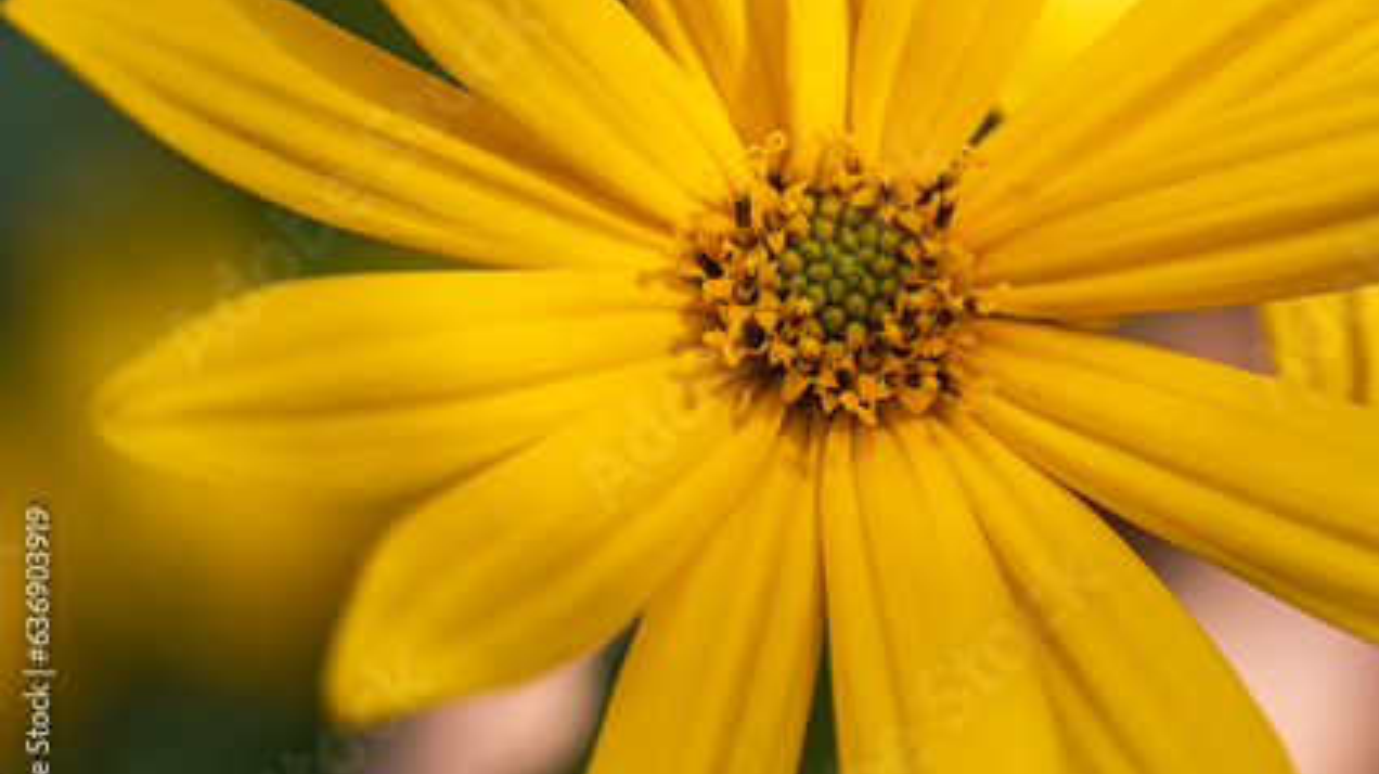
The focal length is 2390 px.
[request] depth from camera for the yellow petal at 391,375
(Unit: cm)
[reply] 11.0 cm.
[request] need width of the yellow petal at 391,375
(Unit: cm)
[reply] 1.0 cm.
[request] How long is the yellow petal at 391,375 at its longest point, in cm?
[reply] 2.8 cm.
